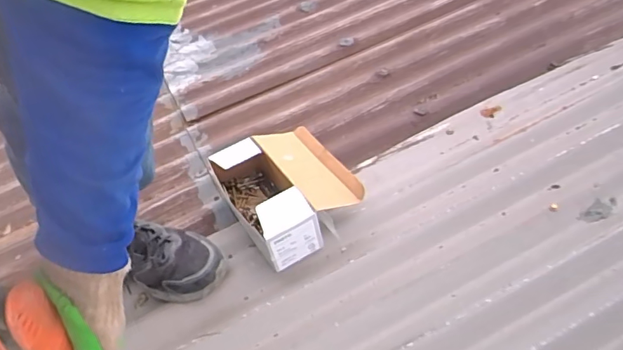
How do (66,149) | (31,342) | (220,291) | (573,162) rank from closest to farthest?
(66,149) < (31,342) < (220,291) < (573,162)

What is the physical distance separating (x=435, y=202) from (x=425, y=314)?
218mm

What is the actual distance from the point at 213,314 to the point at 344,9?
0.947m

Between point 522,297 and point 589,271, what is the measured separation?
0.344 ft

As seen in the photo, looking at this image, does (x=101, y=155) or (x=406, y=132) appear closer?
(x=101, y=155)

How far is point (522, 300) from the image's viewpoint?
63.1 cm

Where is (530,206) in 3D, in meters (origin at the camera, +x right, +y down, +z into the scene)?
(0.332, 0.049, 0.749)

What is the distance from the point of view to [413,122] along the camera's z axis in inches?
36.78

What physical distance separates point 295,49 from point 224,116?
27.6 centimetres

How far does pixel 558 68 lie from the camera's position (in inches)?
39.78

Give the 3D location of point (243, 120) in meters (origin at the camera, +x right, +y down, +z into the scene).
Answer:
(-0.147, -0.116, 1.035)

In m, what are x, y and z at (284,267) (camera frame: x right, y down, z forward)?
(-0.041, 0.139, 0.718)

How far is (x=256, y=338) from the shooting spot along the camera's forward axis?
0.660 m

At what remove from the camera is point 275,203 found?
691mm

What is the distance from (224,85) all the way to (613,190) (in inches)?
31.19

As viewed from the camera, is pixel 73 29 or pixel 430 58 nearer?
pixel 73 29

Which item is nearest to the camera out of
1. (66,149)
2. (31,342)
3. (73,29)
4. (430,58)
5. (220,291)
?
(73,29)

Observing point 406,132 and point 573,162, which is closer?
point 573,162

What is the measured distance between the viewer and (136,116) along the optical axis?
335mm

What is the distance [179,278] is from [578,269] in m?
0.551

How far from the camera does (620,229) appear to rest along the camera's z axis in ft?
2.298

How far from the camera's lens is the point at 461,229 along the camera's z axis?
2.449 feet

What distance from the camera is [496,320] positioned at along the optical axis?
62.0 cm
